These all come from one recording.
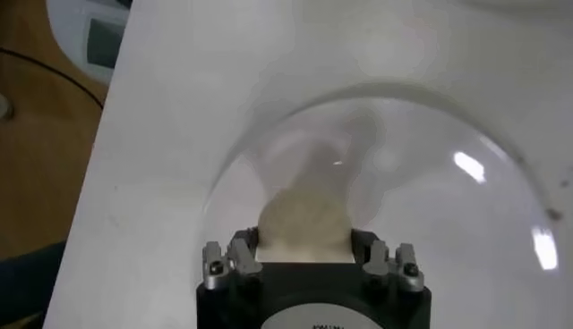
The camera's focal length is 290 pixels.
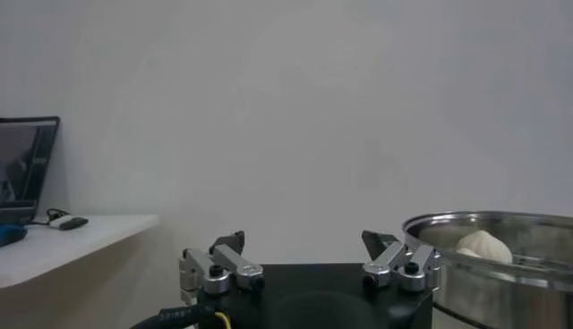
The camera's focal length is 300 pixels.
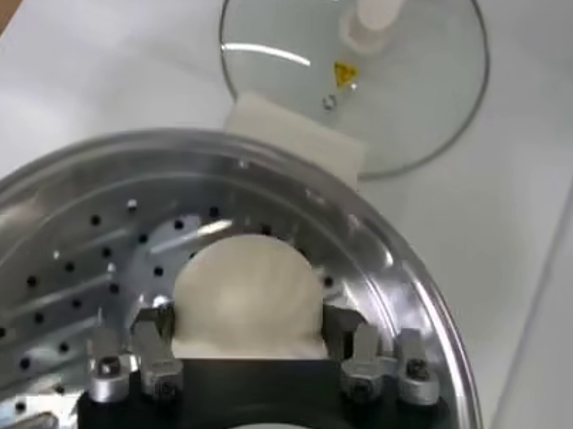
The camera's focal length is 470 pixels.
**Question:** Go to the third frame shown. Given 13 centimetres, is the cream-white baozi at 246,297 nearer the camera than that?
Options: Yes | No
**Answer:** No

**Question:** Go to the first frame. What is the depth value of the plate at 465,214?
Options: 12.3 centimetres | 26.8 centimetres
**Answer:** 26.8 centimetres

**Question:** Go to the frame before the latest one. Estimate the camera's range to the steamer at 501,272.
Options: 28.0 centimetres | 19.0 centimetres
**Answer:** 28.0 centimetres

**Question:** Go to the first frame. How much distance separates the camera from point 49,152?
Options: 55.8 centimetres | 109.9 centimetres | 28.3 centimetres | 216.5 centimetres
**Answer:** 109.9 centimetres

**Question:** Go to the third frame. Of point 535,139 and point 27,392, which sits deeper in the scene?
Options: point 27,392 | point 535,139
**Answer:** point 535,139

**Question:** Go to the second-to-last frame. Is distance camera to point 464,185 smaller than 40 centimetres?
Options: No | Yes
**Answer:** No

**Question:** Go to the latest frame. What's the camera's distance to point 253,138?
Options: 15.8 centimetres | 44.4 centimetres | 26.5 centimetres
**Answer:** 26.5 centimetres

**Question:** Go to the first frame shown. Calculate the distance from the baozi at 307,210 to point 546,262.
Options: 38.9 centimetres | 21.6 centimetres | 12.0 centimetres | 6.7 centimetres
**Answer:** 21.6 centimetres

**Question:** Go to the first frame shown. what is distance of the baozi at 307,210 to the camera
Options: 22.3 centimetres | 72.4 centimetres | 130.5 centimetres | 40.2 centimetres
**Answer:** 22.3 centimetres

